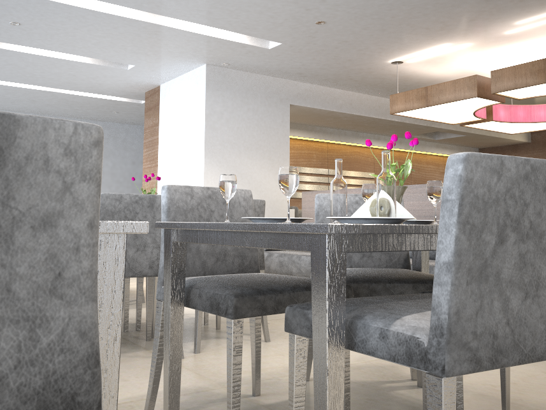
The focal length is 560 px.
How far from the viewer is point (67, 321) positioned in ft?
2.34

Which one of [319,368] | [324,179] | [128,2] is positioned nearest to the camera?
[319,368]

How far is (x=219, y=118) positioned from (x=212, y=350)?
419 centimetres

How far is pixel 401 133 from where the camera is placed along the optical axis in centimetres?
962

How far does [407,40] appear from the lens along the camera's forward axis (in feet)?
18.6

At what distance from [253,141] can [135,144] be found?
15.0 ft

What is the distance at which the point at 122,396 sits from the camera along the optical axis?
2.09 meters

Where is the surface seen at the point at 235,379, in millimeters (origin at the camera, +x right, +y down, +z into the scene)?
(-99, 453, 1505)

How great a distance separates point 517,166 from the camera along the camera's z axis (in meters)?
1.03

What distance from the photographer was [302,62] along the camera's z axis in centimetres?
647

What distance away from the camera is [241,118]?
6830 millimetres

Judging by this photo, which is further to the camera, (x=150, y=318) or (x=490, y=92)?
(x=490, y=92)

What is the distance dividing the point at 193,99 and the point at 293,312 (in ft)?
18.9

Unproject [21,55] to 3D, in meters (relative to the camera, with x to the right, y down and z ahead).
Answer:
(-2.86, -1.70, 6.23)

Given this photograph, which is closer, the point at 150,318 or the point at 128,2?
the point at 150,318

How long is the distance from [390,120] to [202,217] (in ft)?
22.5

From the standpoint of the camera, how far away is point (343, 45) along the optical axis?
5.85 metres

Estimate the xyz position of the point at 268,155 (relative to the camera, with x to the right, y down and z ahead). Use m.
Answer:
(-0.06, -0.63, 7.05)

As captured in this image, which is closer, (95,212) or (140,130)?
(95,212)

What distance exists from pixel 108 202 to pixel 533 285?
1.87m

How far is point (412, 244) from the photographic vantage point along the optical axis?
1258mm

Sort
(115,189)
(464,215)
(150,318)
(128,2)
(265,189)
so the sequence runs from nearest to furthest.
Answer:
(464,215) → (150,318) → (128,2) → (265,189) → (115,189)

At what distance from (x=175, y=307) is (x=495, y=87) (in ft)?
15.4
